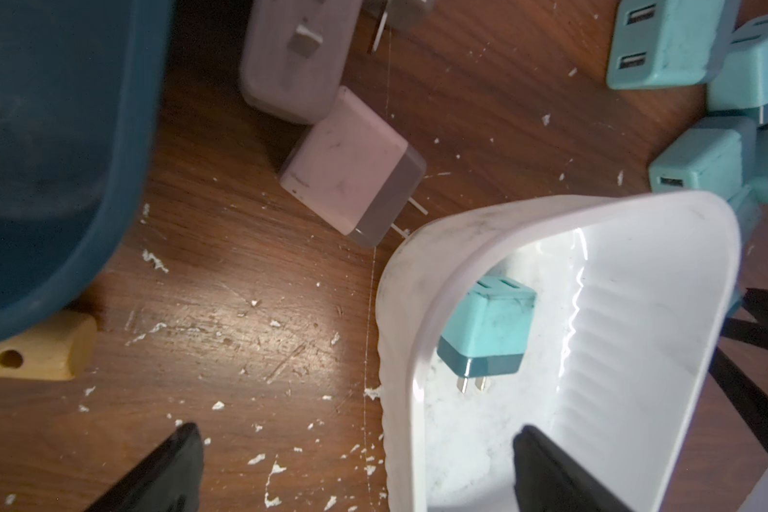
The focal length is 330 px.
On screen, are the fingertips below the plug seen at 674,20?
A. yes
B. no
A
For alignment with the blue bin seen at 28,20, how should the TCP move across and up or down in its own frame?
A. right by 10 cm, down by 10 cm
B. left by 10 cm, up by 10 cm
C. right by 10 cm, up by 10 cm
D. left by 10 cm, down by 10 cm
B
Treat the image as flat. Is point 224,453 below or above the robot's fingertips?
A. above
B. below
B
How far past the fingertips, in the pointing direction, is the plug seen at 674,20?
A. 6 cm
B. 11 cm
B
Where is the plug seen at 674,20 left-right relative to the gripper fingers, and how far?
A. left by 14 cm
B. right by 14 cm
B
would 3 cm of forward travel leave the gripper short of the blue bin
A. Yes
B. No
A
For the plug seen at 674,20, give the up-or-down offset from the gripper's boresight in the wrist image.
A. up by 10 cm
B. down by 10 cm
A
